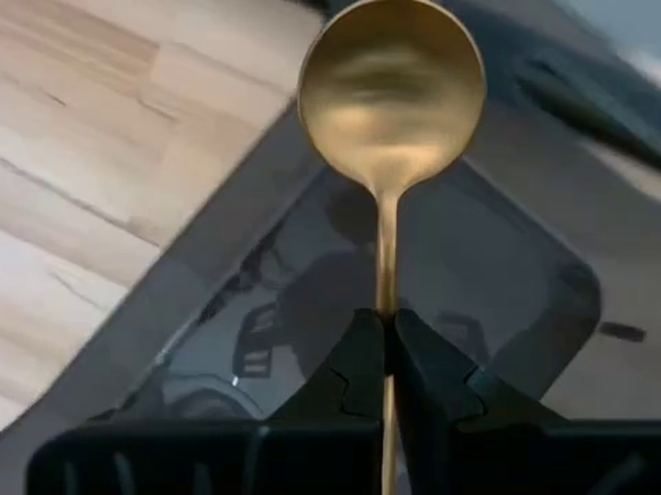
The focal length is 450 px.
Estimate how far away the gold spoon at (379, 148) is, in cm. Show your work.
Actual size ≈ 3.7 cm
Edges: (300, 113), (437, 173)
Apparent size = √((437 - 300)² + (173 - 113)²) = 150 px
Distance from the camera = focal length · actual size / apparent size = 450 · 3.7 / 150 = 11.1 cm
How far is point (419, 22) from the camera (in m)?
0.106
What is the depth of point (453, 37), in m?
0.107
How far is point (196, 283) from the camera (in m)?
0.174
